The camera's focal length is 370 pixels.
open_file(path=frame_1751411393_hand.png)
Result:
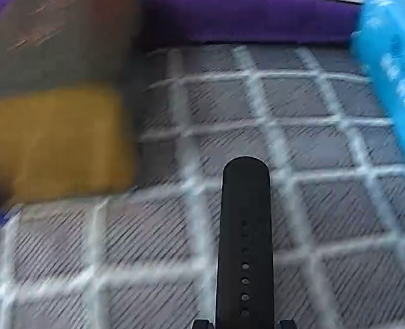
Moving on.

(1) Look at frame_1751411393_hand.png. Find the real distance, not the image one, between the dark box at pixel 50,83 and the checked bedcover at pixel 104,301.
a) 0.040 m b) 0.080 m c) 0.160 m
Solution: b)
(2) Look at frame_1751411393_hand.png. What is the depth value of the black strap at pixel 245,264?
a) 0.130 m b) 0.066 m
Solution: a)
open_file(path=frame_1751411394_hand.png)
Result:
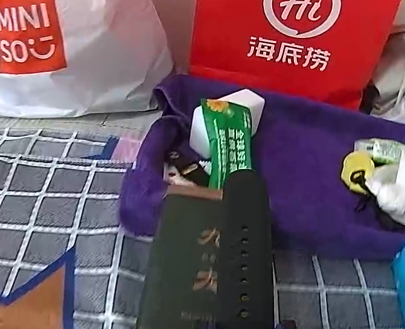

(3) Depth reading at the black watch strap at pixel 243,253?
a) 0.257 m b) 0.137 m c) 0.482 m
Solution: b)
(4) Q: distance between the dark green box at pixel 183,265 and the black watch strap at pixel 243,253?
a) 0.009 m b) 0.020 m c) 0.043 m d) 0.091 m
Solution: d)
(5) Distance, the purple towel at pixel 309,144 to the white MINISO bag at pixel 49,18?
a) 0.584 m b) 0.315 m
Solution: b)
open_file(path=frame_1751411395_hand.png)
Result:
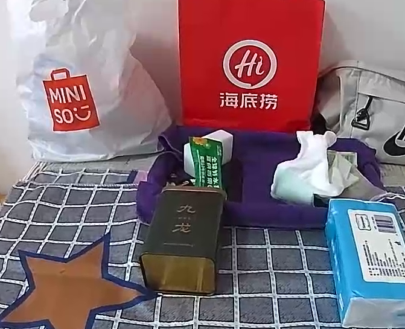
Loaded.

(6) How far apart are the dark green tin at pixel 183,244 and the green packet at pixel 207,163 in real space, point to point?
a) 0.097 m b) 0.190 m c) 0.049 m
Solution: b)
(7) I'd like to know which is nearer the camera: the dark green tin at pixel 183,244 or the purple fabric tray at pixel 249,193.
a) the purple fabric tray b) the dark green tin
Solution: b)
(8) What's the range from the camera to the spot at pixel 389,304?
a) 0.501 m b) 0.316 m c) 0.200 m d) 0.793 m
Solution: b)
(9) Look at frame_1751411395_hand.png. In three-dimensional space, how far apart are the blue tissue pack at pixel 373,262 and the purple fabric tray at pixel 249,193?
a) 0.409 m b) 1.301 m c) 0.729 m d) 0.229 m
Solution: d)
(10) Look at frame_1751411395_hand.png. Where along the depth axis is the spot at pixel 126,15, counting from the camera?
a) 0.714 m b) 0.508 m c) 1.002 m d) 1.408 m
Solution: b)
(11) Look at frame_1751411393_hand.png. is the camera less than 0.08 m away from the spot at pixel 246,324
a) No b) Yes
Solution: a)
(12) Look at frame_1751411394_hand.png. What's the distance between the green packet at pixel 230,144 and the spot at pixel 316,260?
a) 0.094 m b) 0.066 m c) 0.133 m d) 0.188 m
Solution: c)
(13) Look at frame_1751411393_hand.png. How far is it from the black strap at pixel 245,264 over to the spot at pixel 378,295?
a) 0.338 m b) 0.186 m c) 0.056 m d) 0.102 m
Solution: c)
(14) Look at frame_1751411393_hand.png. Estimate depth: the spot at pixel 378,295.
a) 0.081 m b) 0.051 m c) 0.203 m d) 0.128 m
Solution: d)
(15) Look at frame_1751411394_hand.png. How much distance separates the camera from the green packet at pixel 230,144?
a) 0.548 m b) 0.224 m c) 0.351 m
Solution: c)
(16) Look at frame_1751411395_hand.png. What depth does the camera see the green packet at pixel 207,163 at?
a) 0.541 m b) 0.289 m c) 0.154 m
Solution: a)
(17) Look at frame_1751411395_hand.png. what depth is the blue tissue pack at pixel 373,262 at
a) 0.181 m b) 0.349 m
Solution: b)
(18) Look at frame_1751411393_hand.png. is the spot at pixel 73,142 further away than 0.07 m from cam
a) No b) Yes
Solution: b)
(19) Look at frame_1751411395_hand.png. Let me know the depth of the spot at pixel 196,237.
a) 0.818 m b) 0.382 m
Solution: b)
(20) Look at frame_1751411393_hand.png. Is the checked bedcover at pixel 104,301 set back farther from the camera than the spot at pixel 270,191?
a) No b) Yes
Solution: a)
